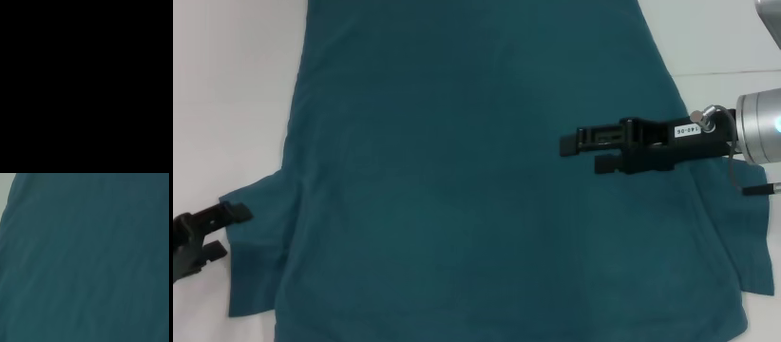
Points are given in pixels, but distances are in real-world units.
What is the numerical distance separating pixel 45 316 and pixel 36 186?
0.17 m

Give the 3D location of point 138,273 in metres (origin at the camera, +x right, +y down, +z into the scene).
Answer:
(0.042, 0.013, 0.397)

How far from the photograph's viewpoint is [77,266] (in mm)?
450

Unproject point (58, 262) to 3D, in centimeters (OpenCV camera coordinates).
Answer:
(-2.5, 0.5, 46.9)

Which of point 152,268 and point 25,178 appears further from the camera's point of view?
point 25,178

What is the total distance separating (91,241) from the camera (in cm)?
45.4

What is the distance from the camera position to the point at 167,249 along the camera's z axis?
0.39 m

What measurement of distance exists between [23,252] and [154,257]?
168mm

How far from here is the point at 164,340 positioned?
0.35 m

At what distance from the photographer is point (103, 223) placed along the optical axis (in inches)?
17.86

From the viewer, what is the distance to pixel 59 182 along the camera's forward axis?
52.9cm

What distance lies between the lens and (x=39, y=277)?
1.566 ft

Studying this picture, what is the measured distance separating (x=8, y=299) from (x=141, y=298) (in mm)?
164

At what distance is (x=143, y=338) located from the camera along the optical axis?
0.36 m

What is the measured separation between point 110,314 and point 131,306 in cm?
2.1

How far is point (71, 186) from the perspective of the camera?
0.51m

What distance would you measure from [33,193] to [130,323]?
9.10 inches

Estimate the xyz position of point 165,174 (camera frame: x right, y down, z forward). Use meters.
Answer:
(0.067, -0.070, 0.430)
